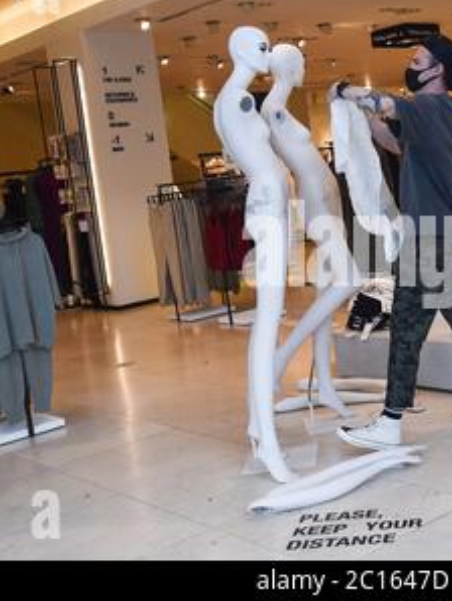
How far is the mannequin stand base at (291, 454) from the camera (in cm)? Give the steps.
Edges: (242, 470), (318, 454)
Real size ≈ 33.6 cm
Apparent size = √((318 - 242)² + (470 - 454)²) = 78 px
Focal length ≈ 910 px
Distance from the camera = focal length × real size / apparent size = 910 × 33.6 / 78 = 392.0 cm
